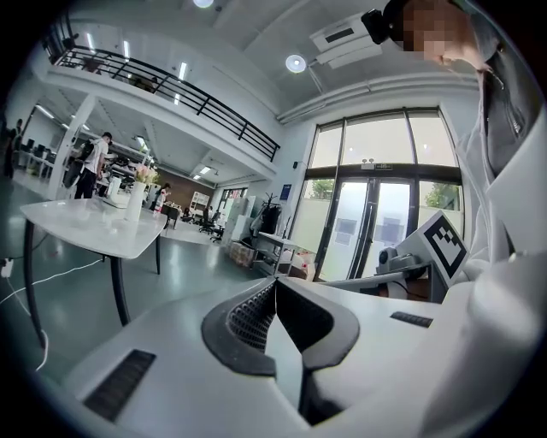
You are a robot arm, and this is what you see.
1. What is the depth value of the spot at pixel 308,258?
A) 0.67m
B) 1.33m
C) 0.34m
D) 2.64m
D
2. Guess how far the spot at pixel 364,109 is from the lens.
A) 4.21m
B) 2.57m
C) 1.57m
D) 0.96m
B
3. I'd like the distance from the camera to the spot at pixel 328,186.
A) 4.70m
B) 3.13m
C) 7.07m
D) 10.62m
B
4. So how far away from us is the spot at pixel 370,174 in this picture?
A) 0.67m
B) 1.25m
C) 0.36m
D) 2.34m
D
